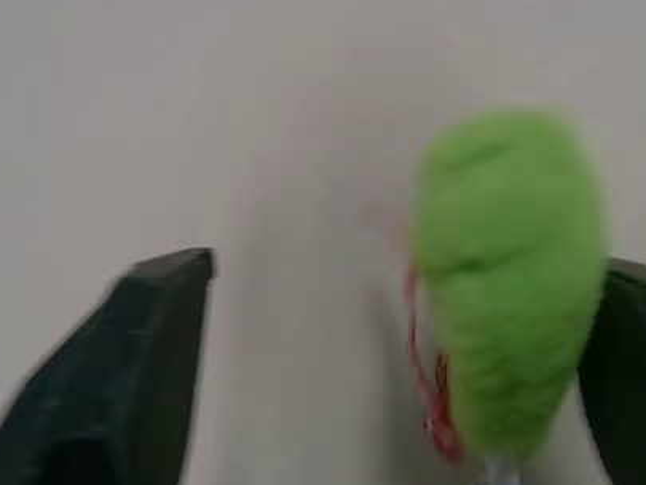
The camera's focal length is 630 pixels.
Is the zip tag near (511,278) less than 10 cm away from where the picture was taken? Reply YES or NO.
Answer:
YES.
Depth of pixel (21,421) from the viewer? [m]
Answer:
0.065 m.
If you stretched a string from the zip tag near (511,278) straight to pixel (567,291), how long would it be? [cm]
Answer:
0.7 cm.
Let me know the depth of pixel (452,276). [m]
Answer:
0.077 m.
